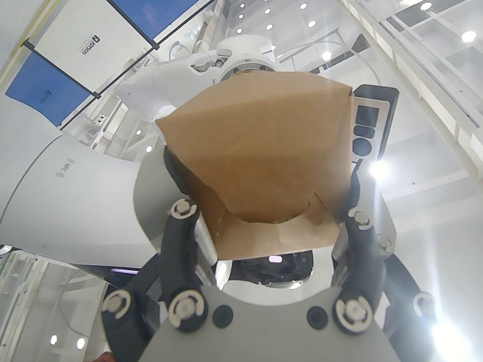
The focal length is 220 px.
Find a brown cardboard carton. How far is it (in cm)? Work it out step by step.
Pixel: (260, 146)
Edges: (182, 173), (350, 152)
Apparent size = sqrt((350 - 182)**2 + (173 - 152)**2) = 169 px
Actual size ~ 7.6 cm
Depth = focal length * actual size / apparent size = 220 * 7.6 / 169 = 9.9 cm
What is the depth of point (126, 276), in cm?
39.4
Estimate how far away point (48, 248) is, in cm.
34.6
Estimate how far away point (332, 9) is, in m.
6.80
